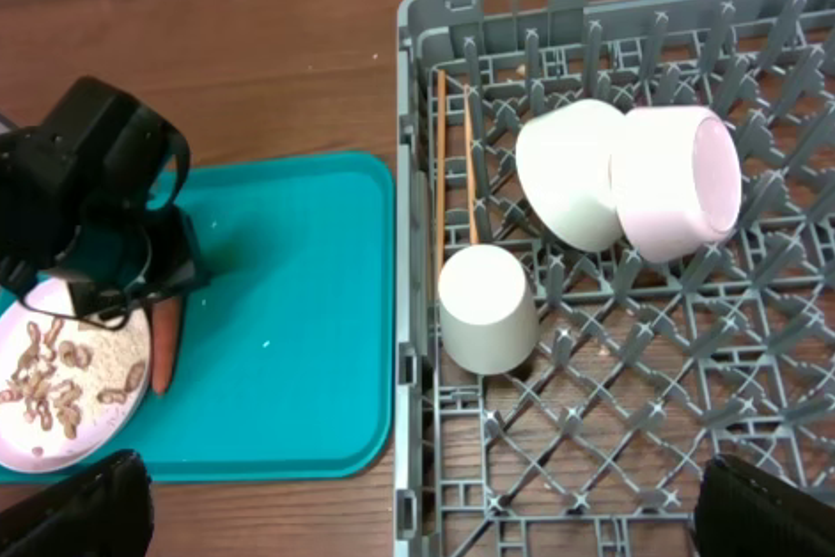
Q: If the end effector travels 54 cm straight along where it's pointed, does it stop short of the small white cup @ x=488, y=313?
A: Nope.
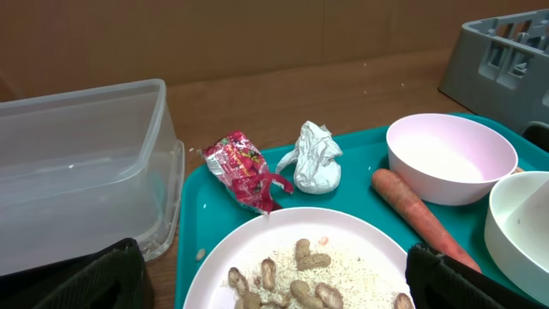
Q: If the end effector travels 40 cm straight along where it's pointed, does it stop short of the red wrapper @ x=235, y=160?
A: Nope.
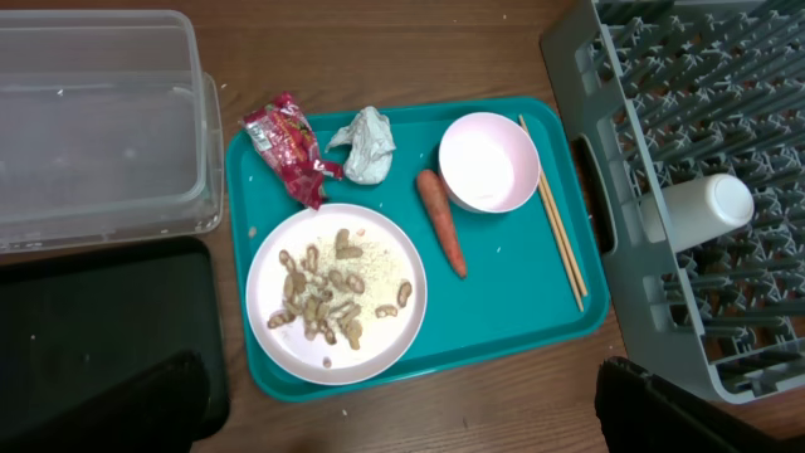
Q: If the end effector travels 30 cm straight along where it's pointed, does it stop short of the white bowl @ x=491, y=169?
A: Yep.
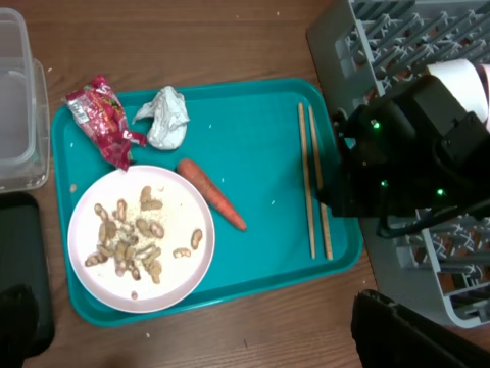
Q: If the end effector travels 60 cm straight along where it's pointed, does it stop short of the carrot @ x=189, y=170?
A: Nope.
